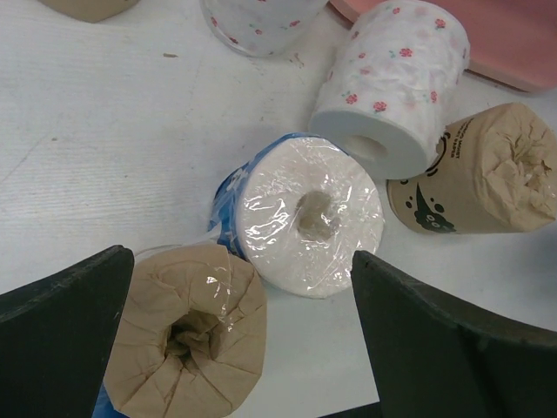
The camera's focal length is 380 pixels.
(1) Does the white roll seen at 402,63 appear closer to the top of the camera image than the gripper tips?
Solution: yes
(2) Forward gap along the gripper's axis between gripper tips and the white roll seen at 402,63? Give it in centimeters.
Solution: 19.3 centimeters
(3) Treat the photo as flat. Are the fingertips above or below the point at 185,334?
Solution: above
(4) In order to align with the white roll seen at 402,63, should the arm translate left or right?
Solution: right
